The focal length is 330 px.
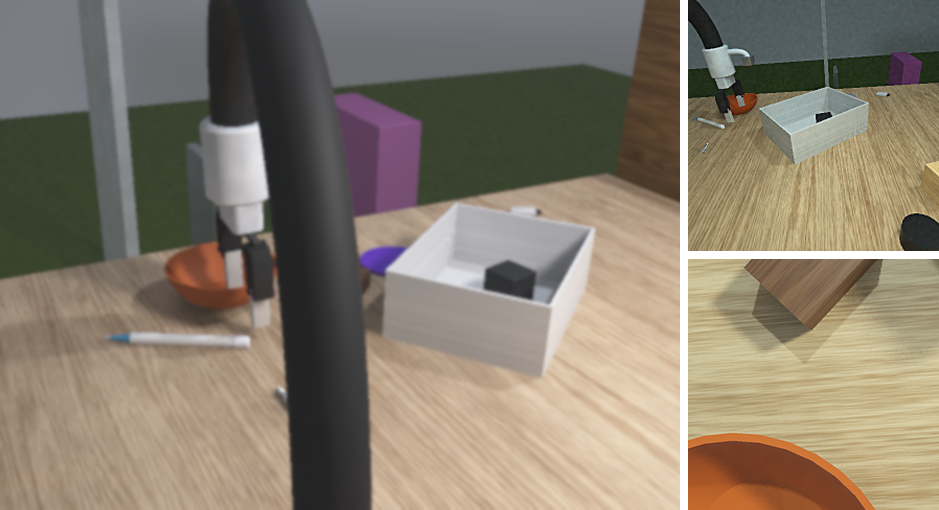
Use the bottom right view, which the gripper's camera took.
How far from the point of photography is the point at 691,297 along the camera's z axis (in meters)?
0.172

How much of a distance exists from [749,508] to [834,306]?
0.351 ft

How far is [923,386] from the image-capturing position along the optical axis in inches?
6.14

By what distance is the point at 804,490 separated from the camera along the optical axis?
6.37 inches

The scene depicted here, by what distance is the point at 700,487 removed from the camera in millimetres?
163

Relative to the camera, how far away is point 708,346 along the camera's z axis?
17.1cm

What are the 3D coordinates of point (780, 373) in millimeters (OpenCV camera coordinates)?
(-16, -5, 167)

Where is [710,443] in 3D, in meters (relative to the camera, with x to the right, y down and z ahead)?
(-0.039, 0.023, 0.132)

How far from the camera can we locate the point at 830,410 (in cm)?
16.3

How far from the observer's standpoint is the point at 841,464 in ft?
0.537

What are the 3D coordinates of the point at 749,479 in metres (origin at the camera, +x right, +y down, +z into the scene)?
(-0.031, 0.046, 0.166)

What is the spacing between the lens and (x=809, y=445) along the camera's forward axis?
166mm

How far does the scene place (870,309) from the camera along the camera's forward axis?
6.24 inches
